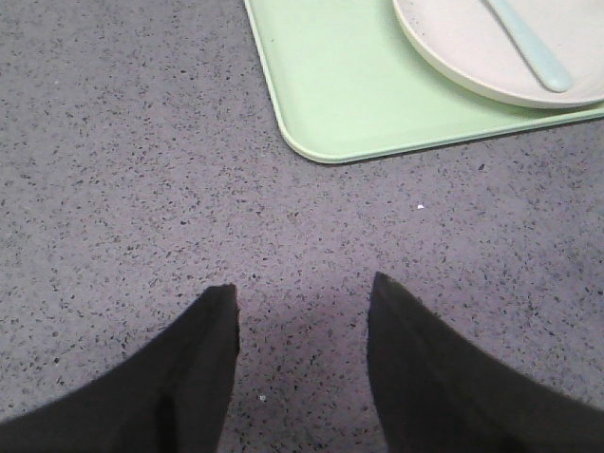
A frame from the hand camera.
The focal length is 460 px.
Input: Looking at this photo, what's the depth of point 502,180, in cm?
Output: About 30.2cm.
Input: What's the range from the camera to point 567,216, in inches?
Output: About 11.5in.
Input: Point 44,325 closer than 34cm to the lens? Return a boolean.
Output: True
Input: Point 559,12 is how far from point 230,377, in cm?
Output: About 39.8cm.
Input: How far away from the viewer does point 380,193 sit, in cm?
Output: About 29.2cm.
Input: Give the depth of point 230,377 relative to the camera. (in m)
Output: About 0.112m.
